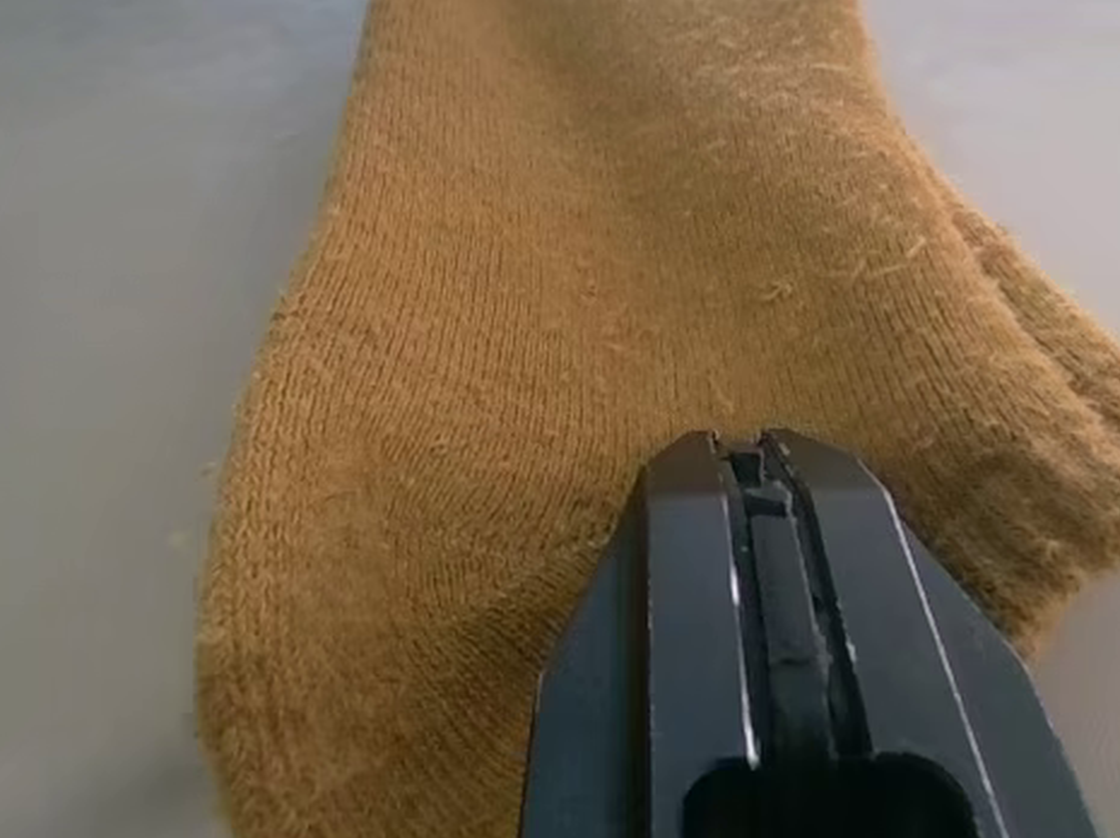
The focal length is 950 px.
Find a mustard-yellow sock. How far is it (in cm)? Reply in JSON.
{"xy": [637, 210], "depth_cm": 12.2}
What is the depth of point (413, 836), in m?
0.077
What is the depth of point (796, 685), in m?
0.062
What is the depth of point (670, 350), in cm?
10.9
